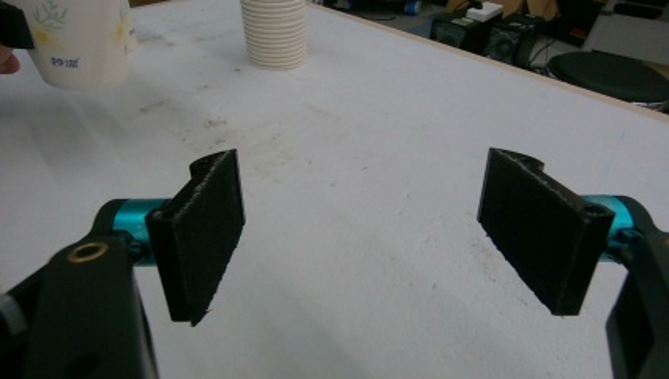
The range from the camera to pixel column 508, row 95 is 15 inches.
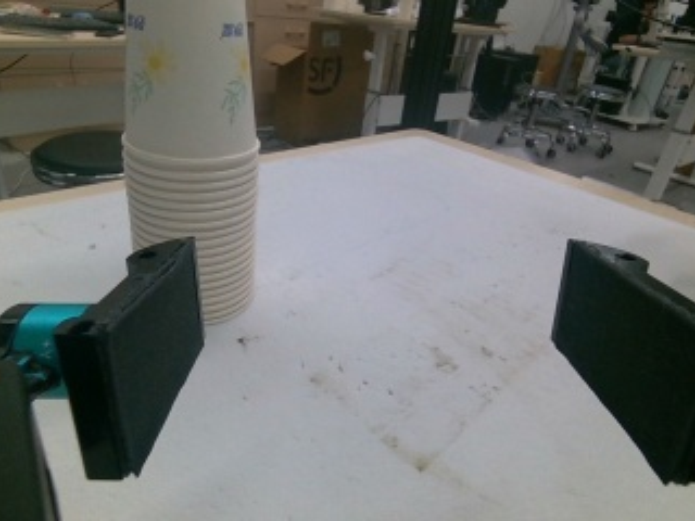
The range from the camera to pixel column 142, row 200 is 9 inches.
